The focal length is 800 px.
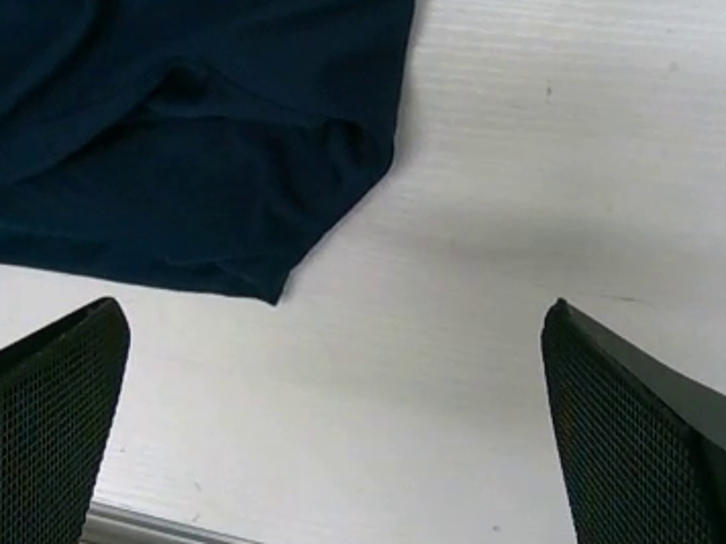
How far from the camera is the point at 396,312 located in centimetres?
30.1

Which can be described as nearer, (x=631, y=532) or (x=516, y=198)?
(x=631, y=532)

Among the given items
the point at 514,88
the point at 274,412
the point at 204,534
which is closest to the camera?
the point at 514,88

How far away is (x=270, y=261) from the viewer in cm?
29.5

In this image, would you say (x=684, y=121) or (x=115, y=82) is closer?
(x=684, y=121)

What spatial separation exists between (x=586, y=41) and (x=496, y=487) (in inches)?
7.10

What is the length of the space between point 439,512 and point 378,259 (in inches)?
4.66

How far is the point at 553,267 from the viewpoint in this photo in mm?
277

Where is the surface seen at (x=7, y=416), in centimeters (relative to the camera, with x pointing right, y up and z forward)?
(-4.5, -1.8, 10.2)

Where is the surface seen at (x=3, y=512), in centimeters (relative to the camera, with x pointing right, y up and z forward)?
(-4.6, -3.0, 10.2)

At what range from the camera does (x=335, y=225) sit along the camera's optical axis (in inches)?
11.42

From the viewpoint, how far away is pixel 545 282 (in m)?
0.280

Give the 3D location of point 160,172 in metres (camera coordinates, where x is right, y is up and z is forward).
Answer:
(-0.073, 0.036, 0.288)

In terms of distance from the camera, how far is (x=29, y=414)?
4.30 inches

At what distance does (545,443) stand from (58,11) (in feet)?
0.770

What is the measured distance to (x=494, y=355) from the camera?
0.299m

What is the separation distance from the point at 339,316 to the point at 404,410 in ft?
0.155

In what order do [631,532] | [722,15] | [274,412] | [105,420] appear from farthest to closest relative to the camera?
[274,412] → [722,15] → [105,420] → [631,532]

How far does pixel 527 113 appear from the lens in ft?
0.836

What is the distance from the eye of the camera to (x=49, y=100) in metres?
0.271

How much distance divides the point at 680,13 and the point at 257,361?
202 mm

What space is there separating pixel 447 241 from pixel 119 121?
123mm

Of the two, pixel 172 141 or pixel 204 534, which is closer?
pixel 172 141
